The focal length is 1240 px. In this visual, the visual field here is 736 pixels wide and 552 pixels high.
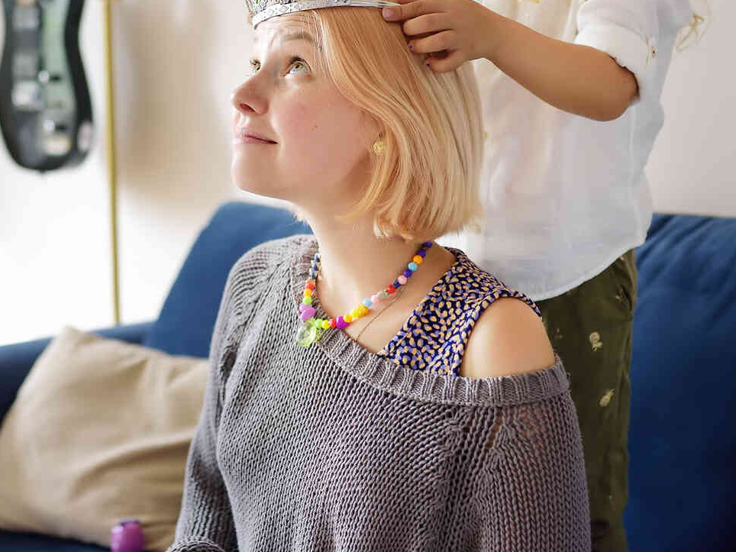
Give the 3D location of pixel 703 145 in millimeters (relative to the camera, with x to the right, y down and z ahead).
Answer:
(485, -192, 1862)

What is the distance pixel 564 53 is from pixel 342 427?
388mm

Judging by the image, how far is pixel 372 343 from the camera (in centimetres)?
114

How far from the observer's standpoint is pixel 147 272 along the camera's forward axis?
268 cm

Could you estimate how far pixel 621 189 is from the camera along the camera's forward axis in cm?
130

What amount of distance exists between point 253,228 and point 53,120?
70 centimetres

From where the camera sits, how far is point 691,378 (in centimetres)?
161

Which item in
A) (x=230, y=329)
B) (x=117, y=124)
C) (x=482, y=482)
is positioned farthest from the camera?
(x=117, y=124)

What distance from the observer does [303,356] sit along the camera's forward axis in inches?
46.3

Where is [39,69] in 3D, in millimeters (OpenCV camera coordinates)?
(-705, -444, 2579)

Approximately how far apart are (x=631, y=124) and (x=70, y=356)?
1.09 m

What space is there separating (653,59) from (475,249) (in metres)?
0.26

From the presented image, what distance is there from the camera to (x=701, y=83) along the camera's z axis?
72.6 inches

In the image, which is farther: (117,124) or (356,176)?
(117,124)

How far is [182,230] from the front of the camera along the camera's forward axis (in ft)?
8.49

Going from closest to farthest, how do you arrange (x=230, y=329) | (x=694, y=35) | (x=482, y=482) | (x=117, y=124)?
(x=482, y=482)
(x=230, y=329)
(x=694, y=35)
(x=117, y=124)

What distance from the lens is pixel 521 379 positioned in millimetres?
1058

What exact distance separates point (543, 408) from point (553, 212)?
282 mm

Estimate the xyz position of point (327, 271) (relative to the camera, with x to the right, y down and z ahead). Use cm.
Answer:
(-4, 0, 120)

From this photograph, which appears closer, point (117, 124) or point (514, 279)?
point (514, 279)

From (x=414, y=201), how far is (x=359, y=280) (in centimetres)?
11

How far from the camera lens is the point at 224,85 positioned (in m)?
2.43

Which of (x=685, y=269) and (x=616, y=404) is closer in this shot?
(x=616, y=404)
